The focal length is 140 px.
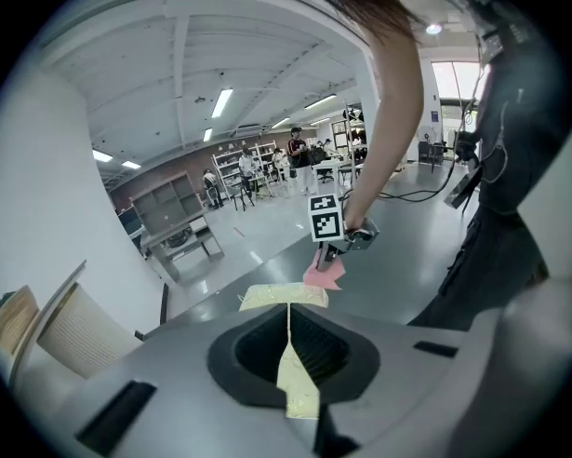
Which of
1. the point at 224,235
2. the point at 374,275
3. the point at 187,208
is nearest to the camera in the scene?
the point at 374,275

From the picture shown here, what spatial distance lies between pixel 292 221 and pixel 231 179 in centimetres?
382.4

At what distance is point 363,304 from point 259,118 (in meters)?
5.983

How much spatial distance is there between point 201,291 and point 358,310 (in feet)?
5.582

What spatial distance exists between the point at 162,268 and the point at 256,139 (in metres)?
5.521

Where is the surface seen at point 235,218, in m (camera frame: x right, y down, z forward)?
(-1.267, -0.274, 3.407)

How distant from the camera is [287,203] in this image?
349.7 cm

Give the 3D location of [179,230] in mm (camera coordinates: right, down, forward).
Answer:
(-1424, 12, 1597)

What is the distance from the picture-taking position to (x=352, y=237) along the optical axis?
28.8cm

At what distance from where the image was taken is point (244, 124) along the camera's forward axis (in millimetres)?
4471

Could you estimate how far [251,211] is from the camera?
11.672 feet

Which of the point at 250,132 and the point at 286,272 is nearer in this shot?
the point at 286,272

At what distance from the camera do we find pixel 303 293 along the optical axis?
1.251ft

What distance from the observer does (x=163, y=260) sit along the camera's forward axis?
1.611 m

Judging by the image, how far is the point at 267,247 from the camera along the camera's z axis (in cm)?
203.6

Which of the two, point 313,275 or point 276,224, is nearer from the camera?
point 313,275

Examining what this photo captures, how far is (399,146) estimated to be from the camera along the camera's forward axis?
17.4 cm

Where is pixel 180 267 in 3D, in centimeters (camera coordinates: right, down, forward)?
(-182.6, 66.2, 204.1)

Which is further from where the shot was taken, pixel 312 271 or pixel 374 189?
pixel 312 271

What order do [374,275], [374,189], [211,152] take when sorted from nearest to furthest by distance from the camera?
1. [374,189]
2. [374,275]
3. [211,152]

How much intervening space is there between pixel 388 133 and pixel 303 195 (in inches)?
147.50

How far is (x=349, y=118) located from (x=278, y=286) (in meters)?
3.087

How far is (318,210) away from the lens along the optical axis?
0.866 feet
